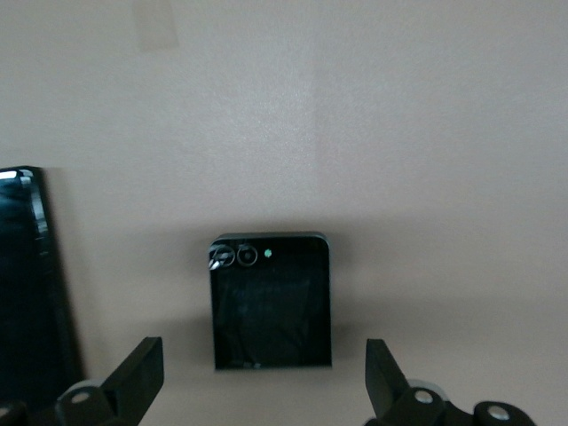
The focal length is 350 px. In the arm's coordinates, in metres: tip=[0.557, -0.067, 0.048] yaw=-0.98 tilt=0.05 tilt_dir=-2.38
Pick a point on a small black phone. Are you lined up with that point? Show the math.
Small black phone: pixel (271, 303)
Spot straight below the gripper: (268, 318)
Offset right in the image ≈ 0.003 m
Offset up in the image ≈ 0.009 m
Image right, in the arm's axes = (cos(yaw), sin(yaw)) = (cos(-0.98), sin(-0.98)) = (0.557, -0.830)
Image up, in the arm's axes = (-sin(yaw), cos(yaw)) = (0.830, 0.557)
Move = offset right × image right + offset up × image up = 0.003 × (0.557, -0.830) + 0.009 × (0.830, 0.557) = (0.009, 0.003) m
Target = tip + move = (0.557, -0.067) + (0.009, 0.003) = (0.566, -0.064) m
Distance to move = √(0.009² + 0.003²) = 0.009 m
Lined up (within 0.02 m)? 0.009 < 0.02, so yes
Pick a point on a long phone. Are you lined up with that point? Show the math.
Long phone: pixel (27, 284)
Spot straight below the gripper: (268, 318)
Offset right in the image ≈ -0.144 m
Offset up in the image ≈ 0.020 m
Image right, in the arm's axes = (cos(yaw), sin(yaw)) = (cos(-0.98), sin(-0.98)) = (0.557, -0.830)
Image up, in the arm's axes = (-sin(yaw), cos(yaw)) = (0.830, 0.557)
Move = offset right × image right + offset up × image up = -0.144 × (0.557, -0.830) + 0.020 × (0.830, 0.557) = (-0.064, 0.131) m
Target = tip + move = (0.557, -0.067) + (-0.064, 0.131) = (0.493, 0.064) m
Distance to move = √((-0.064)² + 0.131²) = 0.146 m
Lined up (within 0.02 m)? 0.146 ≥ 0.02, so no
